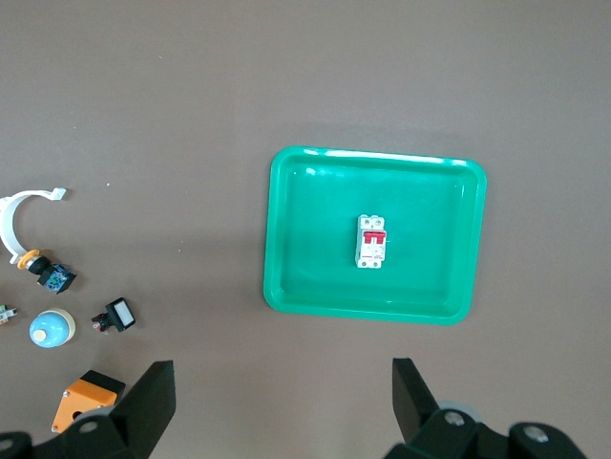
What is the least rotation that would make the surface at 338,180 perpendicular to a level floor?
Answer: 90°
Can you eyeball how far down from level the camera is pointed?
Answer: 82°
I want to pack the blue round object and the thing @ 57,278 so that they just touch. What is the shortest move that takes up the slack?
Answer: 0.037 m
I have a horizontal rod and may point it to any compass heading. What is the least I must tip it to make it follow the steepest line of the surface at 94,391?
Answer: 88°
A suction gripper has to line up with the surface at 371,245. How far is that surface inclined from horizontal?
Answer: 6°
